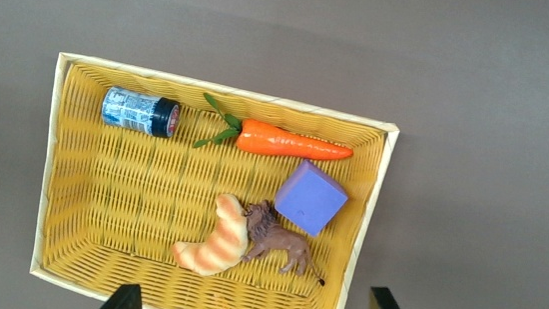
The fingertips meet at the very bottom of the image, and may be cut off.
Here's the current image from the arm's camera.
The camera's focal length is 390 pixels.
Lateral offset, tool tip to the brown basket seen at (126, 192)? Give it in millimeters.
left 197
Determine the axial distance between the fingertips and the brown basket. Give it in millimeters. Just the number.
349
